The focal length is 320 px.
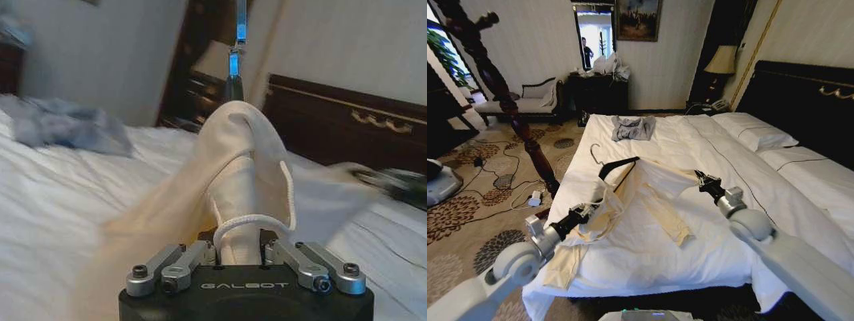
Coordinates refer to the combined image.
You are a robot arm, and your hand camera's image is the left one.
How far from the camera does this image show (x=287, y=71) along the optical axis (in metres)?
2.486

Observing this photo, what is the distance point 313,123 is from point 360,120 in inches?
12.95

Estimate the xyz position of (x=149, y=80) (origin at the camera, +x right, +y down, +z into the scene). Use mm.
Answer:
(-770, -948, 3805)

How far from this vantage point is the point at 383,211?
53.54 inches

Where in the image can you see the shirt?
(240, 153)

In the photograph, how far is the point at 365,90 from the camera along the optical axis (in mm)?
1995

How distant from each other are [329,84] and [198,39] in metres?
2.042

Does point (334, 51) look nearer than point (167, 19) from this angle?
Yes

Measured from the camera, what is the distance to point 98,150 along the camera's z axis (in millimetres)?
1124

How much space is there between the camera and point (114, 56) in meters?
3.494

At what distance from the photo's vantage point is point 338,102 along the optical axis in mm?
2064

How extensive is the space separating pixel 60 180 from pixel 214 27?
324.3 cm

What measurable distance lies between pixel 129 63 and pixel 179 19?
802mm

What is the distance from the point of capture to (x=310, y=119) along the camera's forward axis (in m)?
2.226

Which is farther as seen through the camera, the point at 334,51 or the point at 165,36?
the point at 165,36

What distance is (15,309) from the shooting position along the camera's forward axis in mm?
389

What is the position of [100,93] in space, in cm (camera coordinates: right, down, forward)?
(-125.1, -74.8, 353.8)

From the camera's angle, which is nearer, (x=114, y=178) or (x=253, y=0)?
(x=114, y=178)
